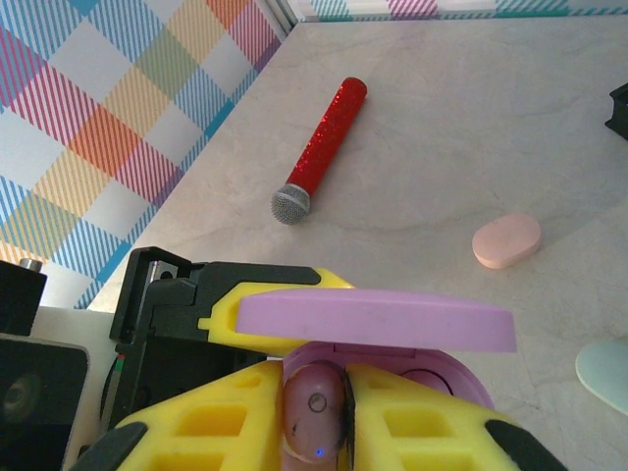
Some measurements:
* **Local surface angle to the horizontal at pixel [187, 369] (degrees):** 90
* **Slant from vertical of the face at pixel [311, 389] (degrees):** 66
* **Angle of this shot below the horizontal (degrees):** 49
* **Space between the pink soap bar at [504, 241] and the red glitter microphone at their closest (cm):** 20.1
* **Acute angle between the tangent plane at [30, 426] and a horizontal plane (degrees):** 74
